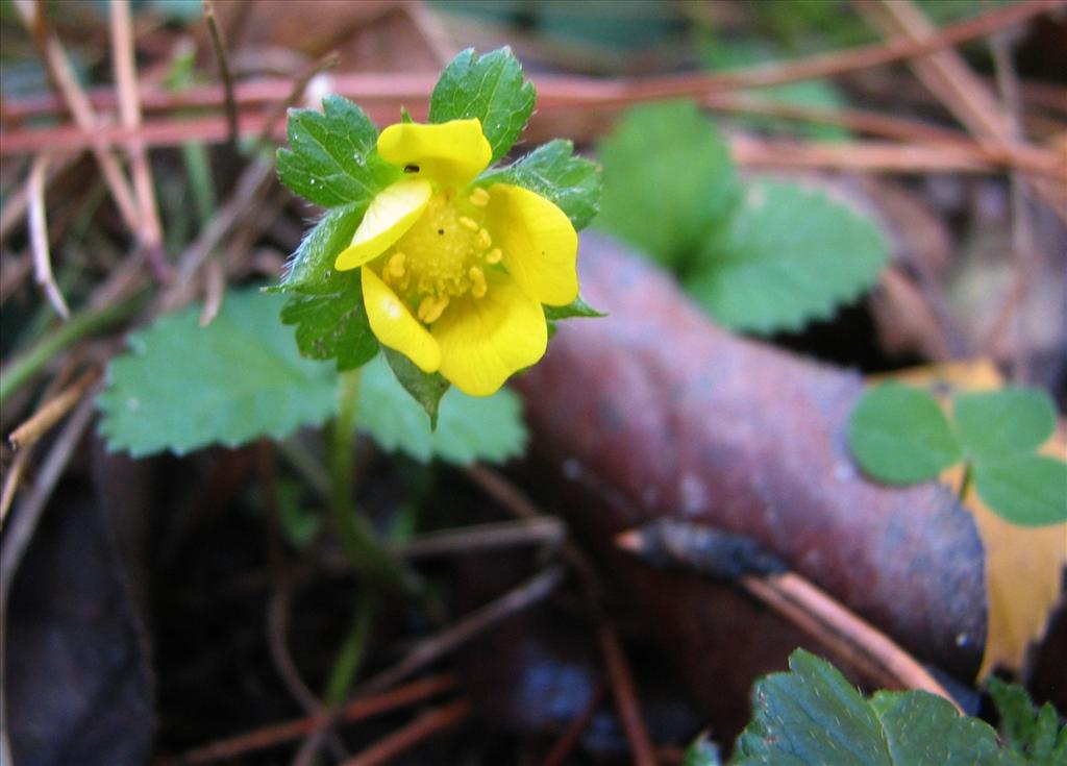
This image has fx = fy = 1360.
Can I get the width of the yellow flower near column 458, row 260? 13 mm
